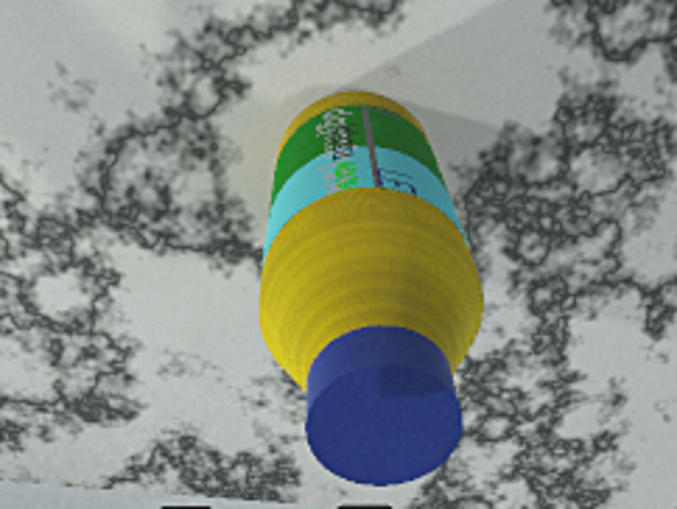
- Report the depth value at point [255, 471]. No need to be exact. Write numbers in words.
- thirty-two centimetres
- need distance point [188, 317] to the bottle located at [367, 289]
No need to be exact. Write numbers in words.
- fifteen centimetres
- What's the camera depth reading for the bottle located at [367, 289]? No need to be exact. Write numbers in words.
- sixteen centimetres
- Estimate depth: point [555, 51]. No need to be exact. Write numbers in words.
- twenty-four centimetres
- Is the camera closer to point [188, 317] than to point [6, 104]?
- nope
- Ranking point [644, 90] and point [163, 443] by distance from the camera, which comes out farther?
- point [163, 443]
- In the actual world, point [555, 51] is how far from point [163, 443]? No need to be exact. Write numbers in words.
- twenty-one centimetres
